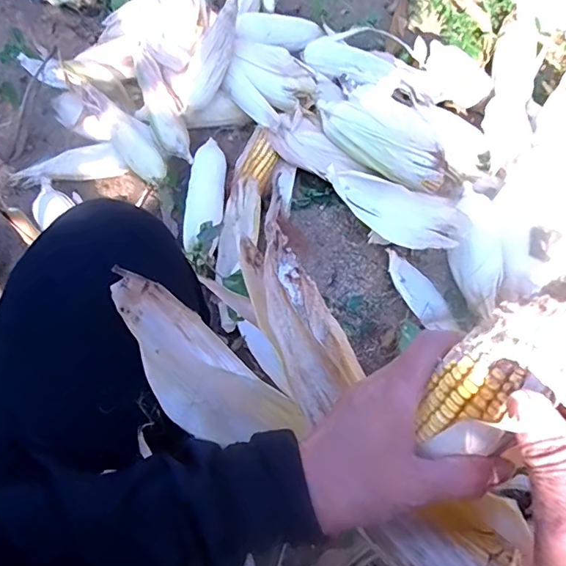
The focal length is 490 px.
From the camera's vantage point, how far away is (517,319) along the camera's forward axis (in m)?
0.227

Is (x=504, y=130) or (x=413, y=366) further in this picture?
(x=504, y=130)

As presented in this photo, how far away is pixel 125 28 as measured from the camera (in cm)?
84.8

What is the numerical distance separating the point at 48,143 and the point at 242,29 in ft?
1.241

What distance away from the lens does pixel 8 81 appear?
82.6cm

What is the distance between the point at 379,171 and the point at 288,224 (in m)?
0.161

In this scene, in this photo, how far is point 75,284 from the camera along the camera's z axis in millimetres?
319

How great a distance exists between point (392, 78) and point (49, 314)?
0.667 meters

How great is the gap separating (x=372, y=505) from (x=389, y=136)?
0.599m

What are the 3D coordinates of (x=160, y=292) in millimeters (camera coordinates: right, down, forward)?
(-75, 6, 295)

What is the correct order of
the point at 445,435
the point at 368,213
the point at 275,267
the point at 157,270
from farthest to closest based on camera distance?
the point at 368,213 → the point at 157,270 → the point at 275,267 → the point at 445,435

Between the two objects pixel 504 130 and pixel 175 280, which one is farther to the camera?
pixel 504 130

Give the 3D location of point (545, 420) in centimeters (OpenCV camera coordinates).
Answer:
(10.8, 5.7, 20.7)

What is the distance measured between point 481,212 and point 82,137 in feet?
2.132

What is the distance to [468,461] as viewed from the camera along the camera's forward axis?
0.832ft

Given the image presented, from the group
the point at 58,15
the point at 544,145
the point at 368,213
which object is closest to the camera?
the point at 368,213

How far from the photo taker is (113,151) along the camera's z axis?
0.754 metres

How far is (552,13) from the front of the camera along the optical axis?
0.985 meters

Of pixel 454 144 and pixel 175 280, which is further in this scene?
pixel 454 144

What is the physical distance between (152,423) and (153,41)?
0.693 metres

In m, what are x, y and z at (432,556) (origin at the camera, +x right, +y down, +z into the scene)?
(0.082, 0.151, 0.270)

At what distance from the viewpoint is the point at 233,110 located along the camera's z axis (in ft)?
2.691

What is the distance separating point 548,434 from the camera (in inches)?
8.11
